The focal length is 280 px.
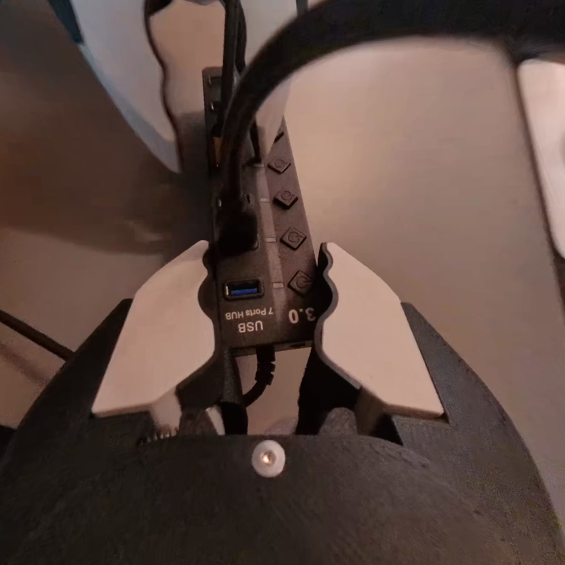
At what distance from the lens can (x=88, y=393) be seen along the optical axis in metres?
0.064

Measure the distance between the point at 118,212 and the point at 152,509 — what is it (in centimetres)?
16.8

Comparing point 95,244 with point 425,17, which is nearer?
point 425,17

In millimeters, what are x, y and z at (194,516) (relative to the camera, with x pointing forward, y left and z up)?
(45, 13, -35)

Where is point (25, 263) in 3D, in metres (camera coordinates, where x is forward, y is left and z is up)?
(0.151, 0.144, 0.011)

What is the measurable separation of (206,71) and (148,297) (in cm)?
14.3

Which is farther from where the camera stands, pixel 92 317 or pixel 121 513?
pixel 92 317

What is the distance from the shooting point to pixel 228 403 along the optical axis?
0.315 ft

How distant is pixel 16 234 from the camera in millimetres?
151

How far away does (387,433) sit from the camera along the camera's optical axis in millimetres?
65

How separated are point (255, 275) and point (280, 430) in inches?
4.80

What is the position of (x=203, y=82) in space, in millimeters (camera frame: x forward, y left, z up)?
(153, 45, 115)

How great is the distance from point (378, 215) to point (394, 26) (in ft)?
0.662

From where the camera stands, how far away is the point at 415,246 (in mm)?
240

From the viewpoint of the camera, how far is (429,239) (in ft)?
0.805

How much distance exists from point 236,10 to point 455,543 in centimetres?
14.9

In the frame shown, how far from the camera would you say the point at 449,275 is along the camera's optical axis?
249mm

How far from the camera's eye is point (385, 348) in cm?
7.9

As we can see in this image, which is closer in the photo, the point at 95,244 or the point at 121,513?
the point at 121,513

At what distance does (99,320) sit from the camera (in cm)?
16.1

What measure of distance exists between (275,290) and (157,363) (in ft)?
0.196
